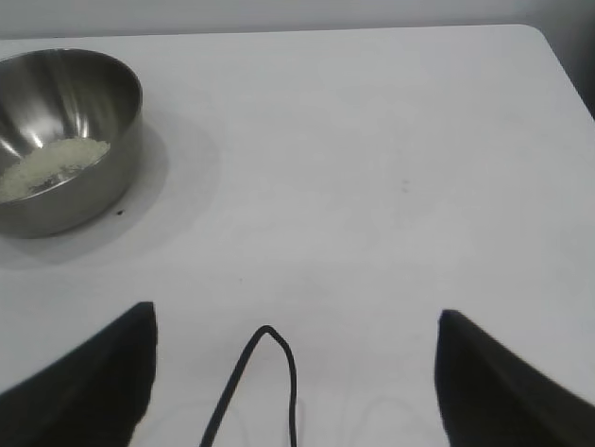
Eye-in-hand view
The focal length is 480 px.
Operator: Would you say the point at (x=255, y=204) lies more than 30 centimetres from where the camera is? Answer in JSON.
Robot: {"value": true}
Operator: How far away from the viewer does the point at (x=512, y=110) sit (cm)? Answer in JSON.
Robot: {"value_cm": 49}
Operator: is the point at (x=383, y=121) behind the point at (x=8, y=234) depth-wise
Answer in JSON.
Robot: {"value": true}
